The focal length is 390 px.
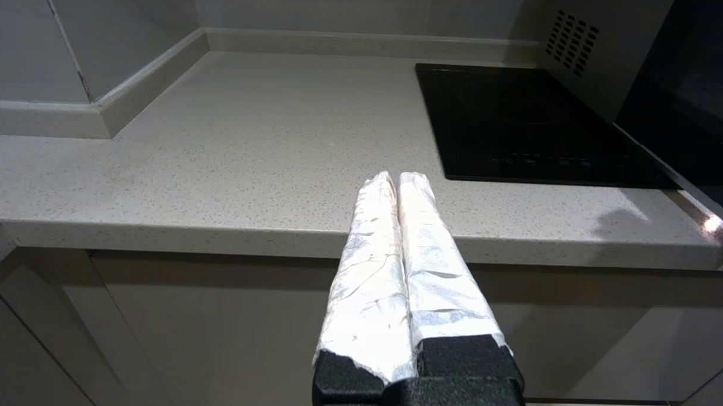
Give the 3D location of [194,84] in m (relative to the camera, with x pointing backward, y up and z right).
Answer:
(-0.728, 0.223, -0.316)

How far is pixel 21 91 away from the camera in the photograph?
20.83 inches

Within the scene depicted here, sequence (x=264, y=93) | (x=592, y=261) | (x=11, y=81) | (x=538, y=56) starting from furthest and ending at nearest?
1. (x=538, y=56)
2. (x=264, y=93)
3. (x=11, y=81)
4. (x=592, y=261)

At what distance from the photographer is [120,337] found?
610mm

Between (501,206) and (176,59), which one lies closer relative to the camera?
(501,206)

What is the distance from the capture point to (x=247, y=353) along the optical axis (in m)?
0.613

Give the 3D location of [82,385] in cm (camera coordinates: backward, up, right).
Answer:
(-66.3, -32.1, -49.1)

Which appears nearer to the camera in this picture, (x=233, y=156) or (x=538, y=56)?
(x=233, y=156)

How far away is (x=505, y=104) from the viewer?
0.683 meters

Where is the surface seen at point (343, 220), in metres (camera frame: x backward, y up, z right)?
(-0.435, -0.020, -0.020)

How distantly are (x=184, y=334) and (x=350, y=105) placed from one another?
0.460m

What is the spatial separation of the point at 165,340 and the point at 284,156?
358 mm

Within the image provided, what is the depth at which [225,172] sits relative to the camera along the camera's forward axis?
0.502 m

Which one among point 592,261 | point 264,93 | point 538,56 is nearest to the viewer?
point 592,261

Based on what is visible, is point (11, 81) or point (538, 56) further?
point (538, 56)

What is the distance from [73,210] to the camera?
0.440 m

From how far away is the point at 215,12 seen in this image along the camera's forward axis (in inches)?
34.10

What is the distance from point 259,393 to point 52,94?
0.581m

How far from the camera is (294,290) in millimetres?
515

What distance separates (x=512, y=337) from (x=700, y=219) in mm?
278

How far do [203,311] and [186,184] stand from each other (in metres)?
0.197

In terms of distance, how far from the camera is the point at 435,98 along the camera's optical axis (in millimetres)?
703

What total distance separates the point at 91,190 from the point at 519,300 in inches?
22.39
